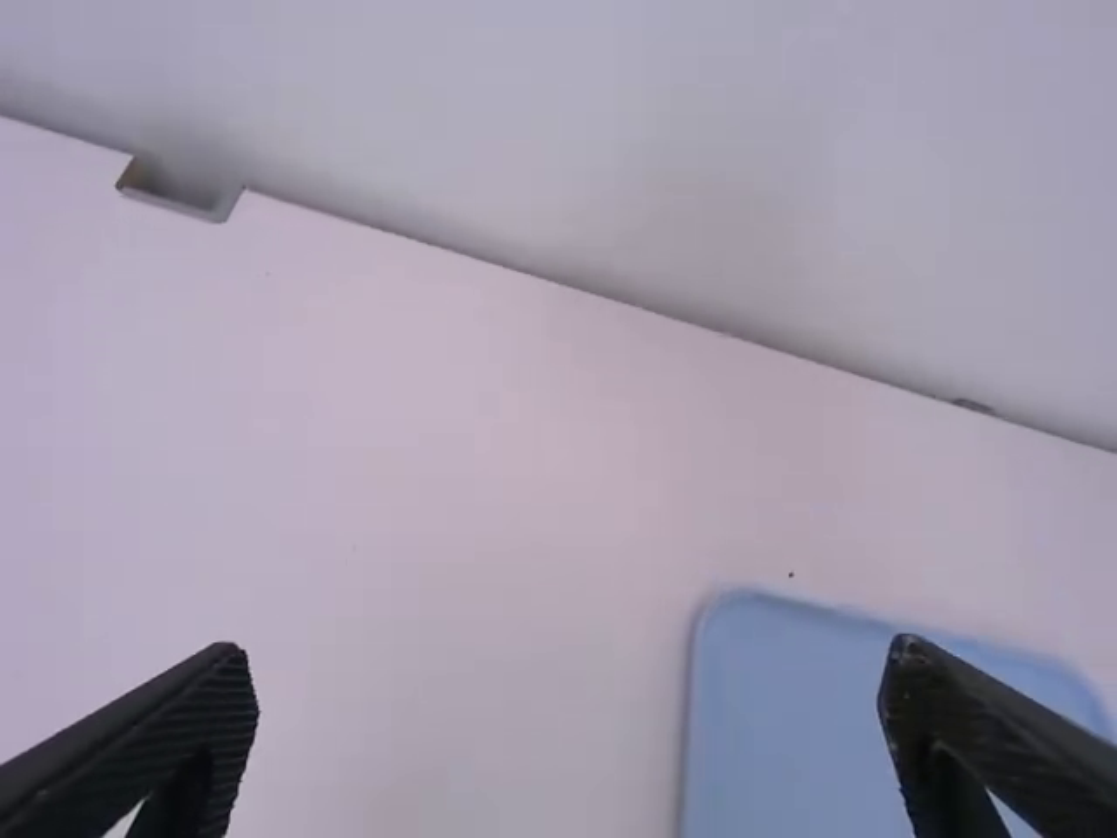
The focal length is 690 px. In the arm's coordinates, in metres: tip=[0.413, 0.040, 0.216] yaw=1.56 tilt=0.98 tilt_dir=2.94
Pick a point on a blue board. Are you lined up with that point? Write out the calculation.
Blue board: at (836, 734)
Where the gripper would land if lowered vertically: (422, 761)
Gap right in the image ≈ 0.219 m
Gap up in the image ≈ 0.014 m
Image right, in the arm's axes = (cos(yaw), sin(yaw)) = (cos(1.56), sin(1.56)) = (0.011, 1.000)
Image up, in the arm's axes = (-sin(yaw), cos(yaw)) = (-1.000, 0.011)
Move = gap right * image right + gap up * image up = 0.219 * (0.011, 1.000) + 0.014 * (-1.000, 0.011) = (-0.012, 0.219) m
Goal = tip + move = (0.413, 0.040) + (-0.012, 0.219) = (0.401, 0.259) m
Length of the move = sqrt((-0.012)^2 + 0.219^2) = 0.219 m
Lined up (within 0.02 m)? 0.219 >= 0.02, so no
